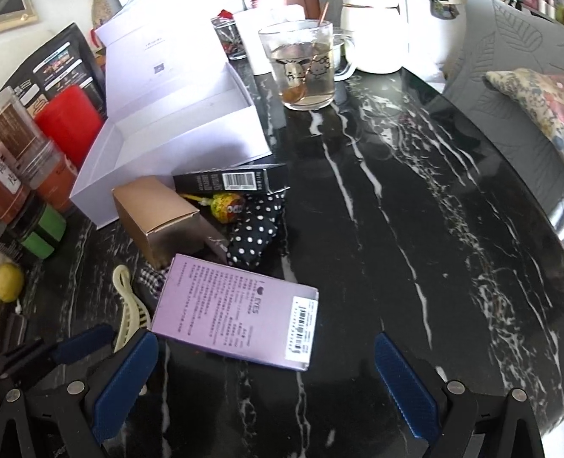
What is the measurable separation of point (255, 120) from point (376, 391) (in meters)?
0.24

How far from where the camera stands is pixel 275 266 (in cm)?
18.6

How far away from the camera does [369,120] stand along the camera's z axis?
273mm

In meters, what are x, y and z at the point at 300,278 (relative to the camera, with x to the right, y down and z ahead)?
(0.013, 0.034, 0.177)

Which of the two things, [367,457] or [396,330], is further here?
[396,330]

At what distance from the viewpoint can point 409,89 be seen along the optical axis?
12.28 inches

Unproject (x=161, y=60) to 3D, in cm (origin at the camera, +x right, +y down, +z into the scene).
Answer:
(-20.1, -30.1, 35.3)

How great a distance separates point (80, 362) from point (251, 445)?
173 mm

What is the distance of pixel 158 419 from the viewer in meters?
0.13

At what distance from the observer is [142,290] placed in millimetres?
196

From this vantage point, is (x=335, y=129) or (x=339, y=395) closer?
(x=339, y=395)

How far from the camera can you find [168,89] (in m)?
0.36

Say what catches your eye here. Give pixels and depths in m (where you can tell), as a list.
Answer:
- glass mug (304, 70)
- black barcode box (231, 178): 0.186 m
- floral cushion (548, 112)
- purple box (238, 317): 0.136 m
- lollipop (227, 208): 0.200 m
- lemon (9, 281)

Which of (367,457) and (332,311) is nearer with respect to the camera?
(367,457)

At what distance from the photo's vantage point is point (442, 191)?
197 mm

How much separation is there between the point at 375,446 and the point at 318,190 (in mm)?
195

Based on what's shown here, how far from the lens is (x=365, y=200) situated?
8.12 inches

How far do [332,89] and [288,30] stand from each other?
3.84 inches
